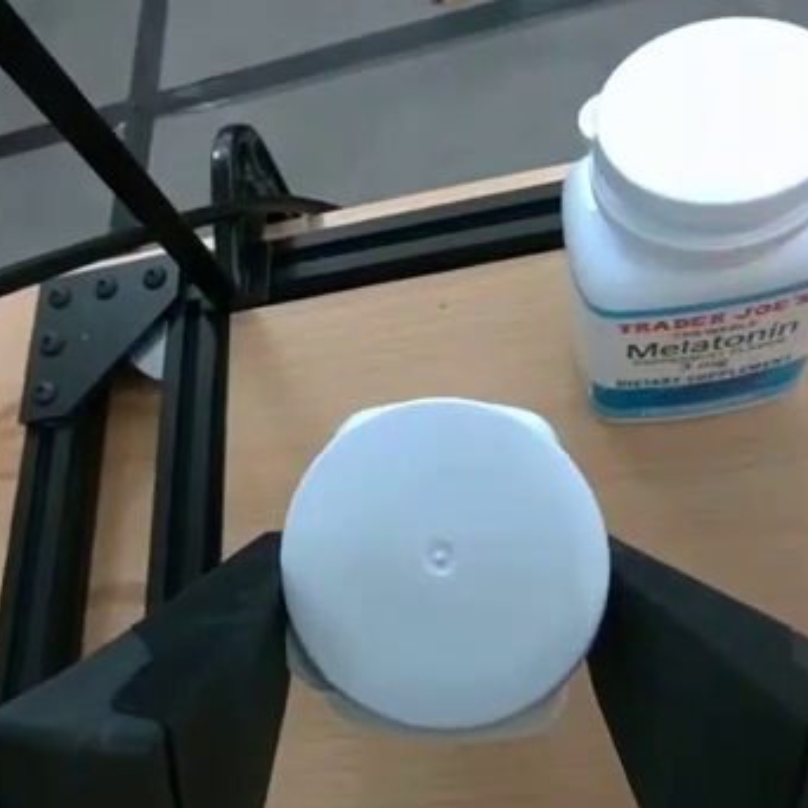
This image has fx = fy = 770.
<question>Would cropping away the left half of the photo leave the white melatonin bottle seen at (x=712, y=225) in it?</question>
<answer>yes</answer>
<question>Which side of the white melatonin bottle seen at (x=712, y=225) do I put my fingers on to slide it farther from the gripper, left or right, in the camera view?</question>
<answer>left</answer>
